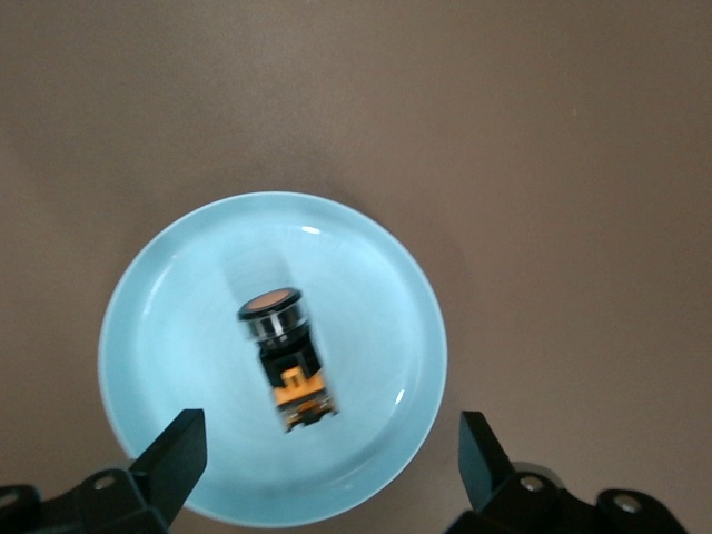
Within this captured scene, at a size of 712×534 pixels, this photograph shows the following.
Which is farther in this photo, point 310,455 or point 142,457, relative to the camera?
point 310,455

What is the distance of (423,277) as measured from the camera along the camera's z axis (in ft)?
0.786

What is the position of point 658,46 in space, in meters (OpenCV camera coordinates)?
(0.182, -0.137, 0.260)

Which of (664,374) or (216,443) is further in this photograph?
(664,374)

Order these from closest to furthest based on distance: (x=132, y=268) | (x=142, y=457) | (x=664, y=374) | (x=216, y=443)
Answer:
(x=142, y=457) → (x=132, y=268) → (x=216, y=443) → (x=664, y=374)

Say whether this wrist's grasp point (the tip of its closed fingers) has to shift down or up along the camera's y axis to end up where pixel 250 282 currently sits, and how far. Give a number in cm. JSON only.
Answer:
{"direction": "up", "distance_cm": 5.6}

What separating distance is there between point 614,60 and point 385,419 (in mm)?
256

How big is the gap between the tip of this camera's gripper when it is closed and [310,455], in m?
0.100

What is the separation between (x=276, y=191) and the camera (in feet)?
0.760

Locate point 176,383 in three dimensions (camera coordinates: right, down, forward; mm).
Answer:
(-104, 63, 243)

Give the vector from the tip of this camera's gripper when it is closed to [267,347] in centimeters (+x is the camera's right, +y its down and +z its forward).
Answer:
(-3.6, -2.4, 5.4)

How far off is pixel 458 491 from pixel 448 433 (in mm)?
39

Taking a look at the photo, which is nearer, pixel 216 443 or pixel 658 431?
pixel 216 443

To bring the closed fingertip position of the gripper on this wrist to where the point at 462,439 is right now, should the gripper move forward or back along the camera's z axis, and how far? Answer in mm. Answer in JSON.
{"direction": "back", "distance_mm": 20}

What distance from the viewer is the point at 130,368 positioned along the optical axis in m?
0.235

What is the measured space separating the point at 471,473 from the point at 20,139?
0.274 metres

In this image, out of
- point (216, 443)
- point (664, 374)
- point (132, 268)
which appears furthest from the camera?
point (664, 374)

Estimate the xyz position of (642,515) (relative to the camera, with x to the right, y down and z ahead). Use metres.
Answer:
(0.060, 0.052, 0.091)

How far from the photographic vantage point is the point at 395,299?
24.9 centimetres

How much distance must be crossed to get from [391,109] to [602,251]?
6.17 inches

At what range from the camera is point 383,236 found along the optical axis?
0.238 metres

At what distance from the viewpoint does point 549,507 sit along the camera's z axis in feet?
0.315

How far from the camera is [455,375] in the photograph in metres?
0.263

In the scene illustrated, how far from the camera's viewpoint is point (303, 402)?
222 mm

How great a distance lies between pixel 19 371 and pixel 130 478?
0.608 feet

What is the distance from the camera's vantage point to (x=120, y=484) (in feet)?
0.346

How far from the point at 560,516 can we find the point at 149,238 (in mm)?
231
